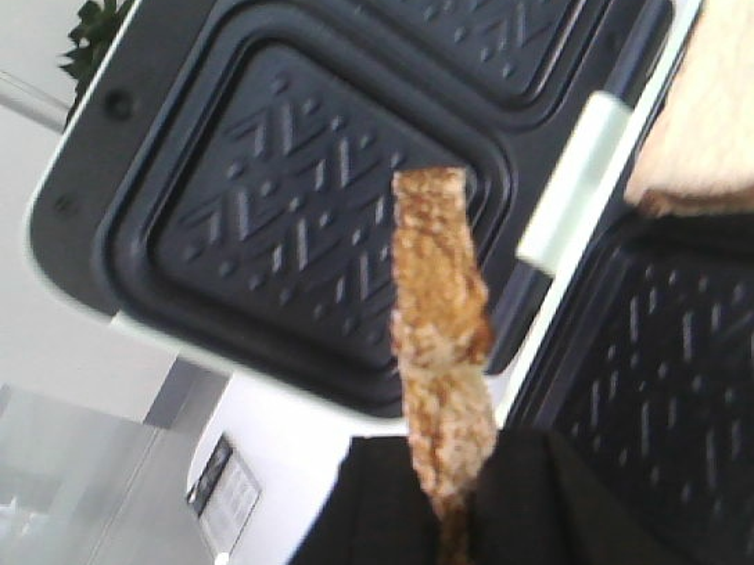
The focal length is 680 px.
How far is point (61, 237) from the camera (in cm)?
22.2
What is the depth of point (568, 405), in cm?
26.4
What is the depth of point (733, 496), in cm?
20.2
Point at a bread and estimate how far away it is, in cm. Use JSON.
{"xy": [441, 334], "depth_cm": 10.4}
